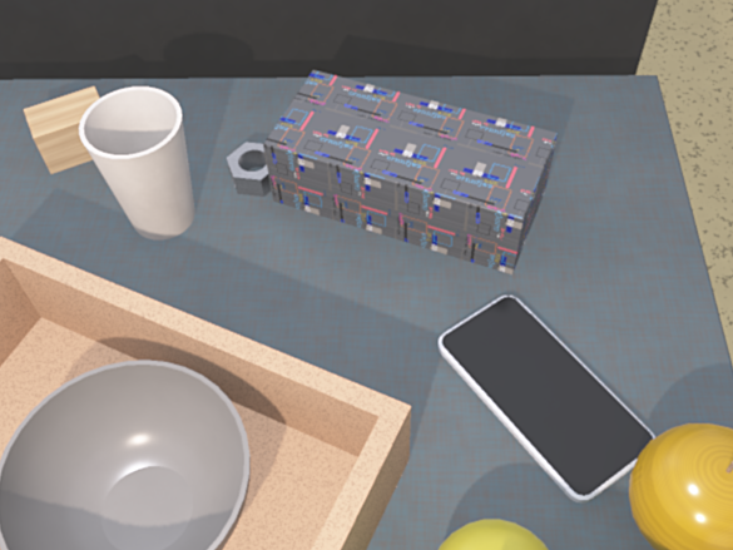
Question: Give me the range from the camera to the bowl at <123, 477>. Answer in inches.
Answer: ~20.4 inches

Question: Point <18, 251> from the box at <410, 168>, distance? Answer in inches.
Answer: ~10.7 inches

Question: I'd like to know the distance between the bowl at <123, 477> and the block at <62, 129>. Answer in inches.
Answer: ~11.6 inches

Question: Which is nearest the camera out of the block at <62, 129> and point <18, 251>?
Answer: point <18, 251>

